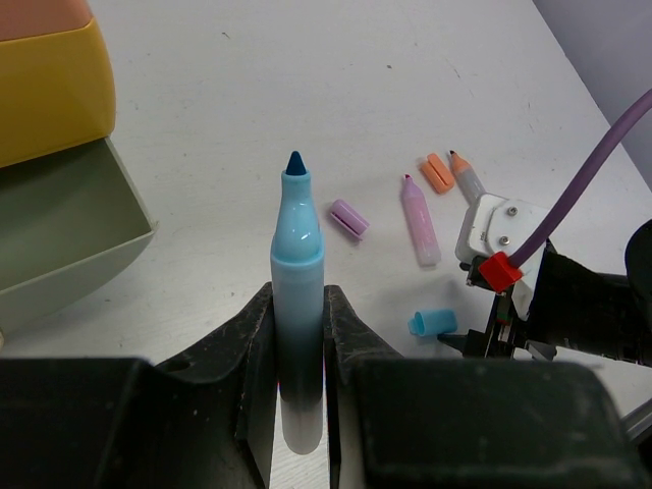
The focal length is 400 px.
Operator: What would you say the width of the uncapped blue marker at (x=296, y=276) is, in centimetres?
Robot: Close to 1.4 centimetres.
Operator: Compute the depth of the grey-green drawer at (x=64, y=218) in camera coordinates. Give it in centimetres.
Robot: About 27.7 centimetres.
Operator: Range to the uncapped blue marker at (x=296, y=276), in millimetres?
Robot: The depth is 102 millimetres.
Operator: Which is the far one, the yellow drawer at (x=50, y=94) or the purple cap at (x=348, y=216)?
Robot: The purple cap is the farther one.
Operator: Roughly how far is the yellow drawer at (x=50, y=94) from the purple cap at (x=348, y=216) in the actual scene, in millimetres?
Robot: Approximately 250 millimetres.
